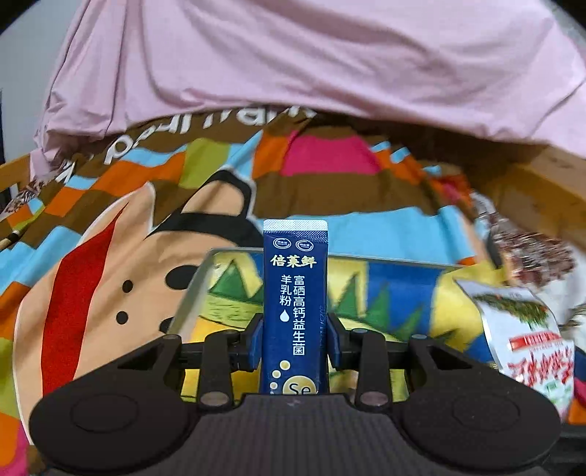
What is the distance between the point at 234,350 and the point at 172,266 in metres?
0.222

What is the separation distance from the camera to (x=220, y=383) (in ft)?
0.216

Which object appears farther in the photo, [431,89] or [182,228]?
[431,89]

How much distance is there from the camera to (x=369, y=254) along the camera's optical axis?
31.7 cm

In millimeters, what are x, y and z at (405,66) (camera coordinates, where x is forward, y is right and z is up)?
(362, 194, 329)

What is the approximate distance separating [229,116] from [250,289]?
30.3 cm

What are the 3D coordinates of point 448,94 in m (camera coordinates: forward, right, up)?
(0.370, 0.277, 0.289)

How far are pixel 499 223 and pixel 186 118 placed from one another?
23.40 inches

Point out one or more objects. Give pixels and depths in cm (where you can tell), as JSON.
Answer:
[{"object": "multicolour cartoon-print blanket", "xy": [109, 256], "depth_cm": 25.0}, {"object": "bag", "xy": [527, 336]}, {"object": "dark blue stick sachet", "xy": [295, 304], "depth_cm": 13.5}]

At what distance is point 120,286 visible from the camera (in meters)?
0.243

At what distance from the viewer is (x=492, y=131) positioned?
0.374 m

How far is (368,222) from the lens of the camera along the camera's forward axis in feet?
1.117

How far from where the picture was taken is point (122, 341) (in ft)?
0.716

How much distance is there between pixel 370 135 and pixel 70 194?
0.513m

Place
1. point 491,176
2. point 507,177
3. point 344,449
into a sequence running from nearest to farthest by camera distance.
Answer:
point 344,449 < point 507,177 < point 491,176

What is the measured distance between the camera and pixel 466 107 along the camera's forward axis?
0.374 meters

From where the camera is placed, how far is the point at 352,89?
15.64 inches
